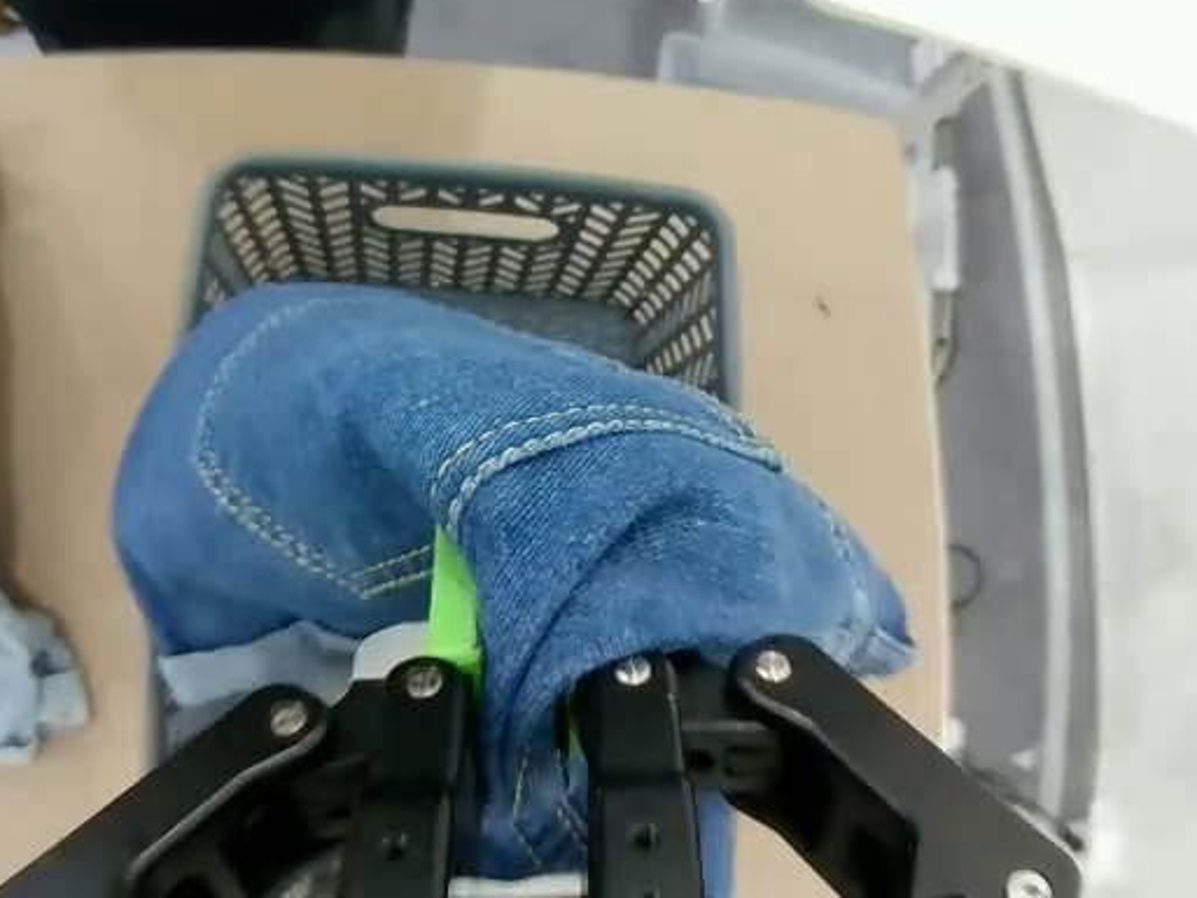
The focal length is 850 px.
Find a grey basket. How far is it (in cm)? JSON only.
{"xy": [605, 267], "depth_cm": 41.7}
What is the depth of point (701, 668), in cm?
10.6
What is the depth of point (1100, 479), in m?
1.430
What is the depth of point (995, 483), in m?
1.486
